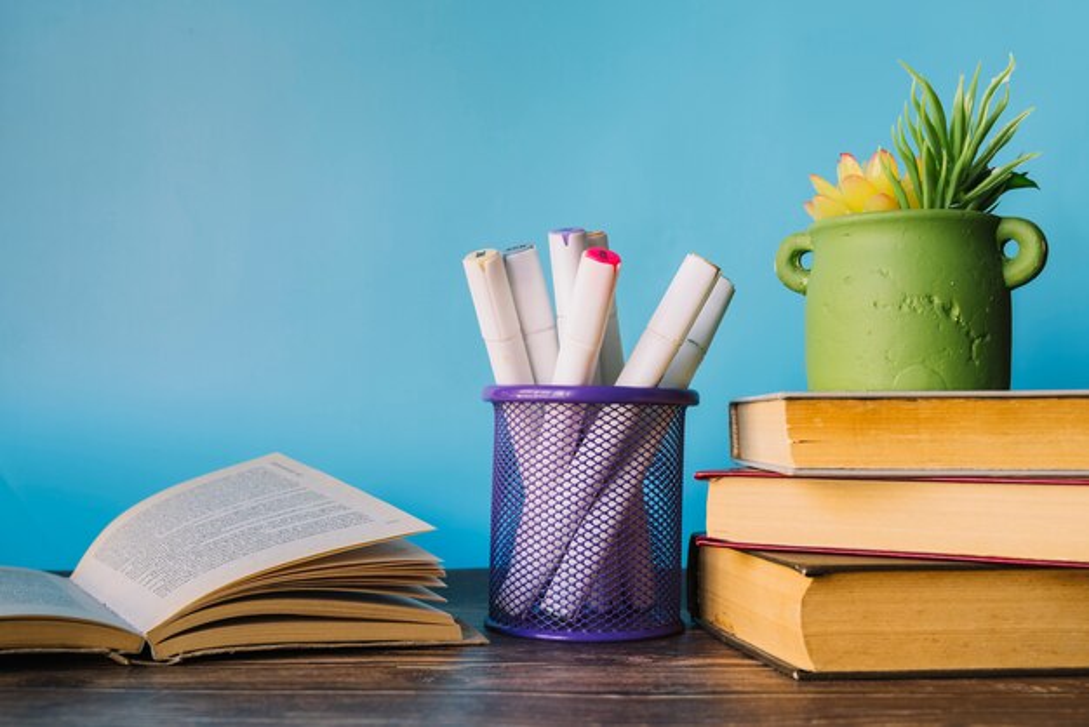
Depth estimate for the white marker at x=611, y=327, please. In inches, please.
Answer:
29 inches
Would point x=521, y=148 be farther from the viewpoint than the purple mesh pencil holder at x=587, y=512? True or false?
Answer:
true
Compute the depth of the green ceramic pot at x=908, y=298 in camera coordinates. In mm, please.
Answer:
720 millimeters
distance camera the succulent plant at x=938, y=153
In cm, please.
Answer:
74 centimeters
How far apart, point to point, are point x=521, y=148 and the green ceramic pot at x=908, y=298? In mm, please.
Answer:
308 millimeters
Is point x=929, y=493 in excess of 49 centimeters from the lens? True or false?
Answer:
true
